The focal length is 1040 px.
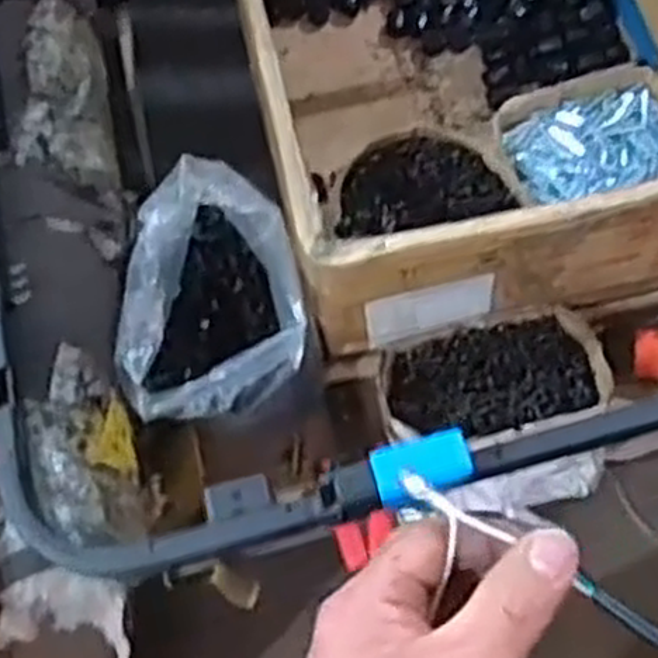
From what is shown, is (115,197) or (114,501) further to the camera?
(115,197)

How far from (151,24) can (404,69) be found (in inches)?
10.64

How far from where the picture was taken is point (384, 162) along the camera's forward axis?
34.02 inches

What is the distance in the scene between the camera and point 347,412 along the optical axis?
894mm

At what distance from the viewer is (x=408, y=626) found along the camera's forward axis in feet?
1.316

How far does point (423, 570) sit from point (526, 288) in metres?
0.439

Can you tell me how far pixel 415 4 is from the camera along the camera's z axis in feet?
3.215

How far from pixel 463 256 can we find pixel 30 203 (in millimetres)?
311

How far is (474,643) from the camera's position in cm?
38.5

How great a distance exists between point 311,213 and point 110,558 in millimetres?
265

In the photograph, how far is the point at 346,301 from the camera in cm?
75.5

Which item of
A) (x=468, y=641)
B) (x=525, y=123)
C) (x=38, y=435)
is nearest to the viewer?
(x=468, y=641)

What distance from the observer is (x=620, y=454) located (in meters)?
0.841

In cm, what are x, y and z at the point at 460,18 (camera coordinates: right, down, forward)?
(12.7, -29.8, 97.5)

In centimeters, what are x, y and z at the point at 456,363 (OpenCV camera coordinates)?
(10.3, 2.6, 84.5)

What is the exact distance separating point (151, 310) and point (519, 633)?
1.431ft

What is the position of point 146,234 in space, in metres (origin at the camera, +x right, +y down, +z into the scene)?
(-0.133, -0.070, 0.764)

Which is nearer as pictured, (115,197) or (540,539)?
(540,539)

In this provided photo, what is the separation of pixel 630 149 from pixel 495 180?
0.115m

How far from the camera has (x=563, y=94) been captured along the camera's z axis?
89.3cm

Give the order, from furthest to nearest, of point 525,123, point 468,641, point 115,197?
point 525,123
point 115,197
point 468,641

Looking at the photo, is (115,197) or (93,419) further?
(115,197)

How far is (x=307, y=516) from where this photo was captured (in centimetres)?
61.9
